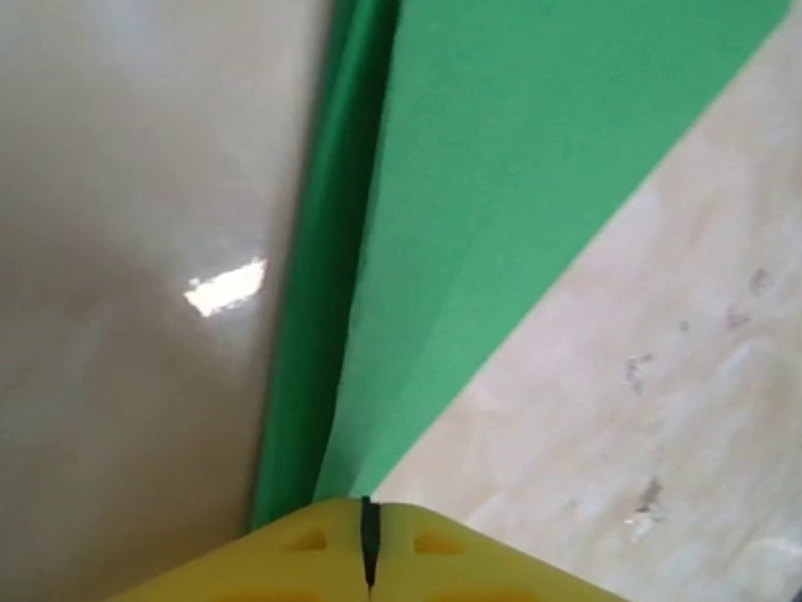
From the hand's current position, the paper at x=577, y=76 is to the right.
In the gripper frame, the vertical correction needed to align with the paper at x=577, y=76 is 4.8 centimeters up.
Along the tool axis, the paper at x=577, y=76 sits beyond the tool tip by 3.9 centimeters.
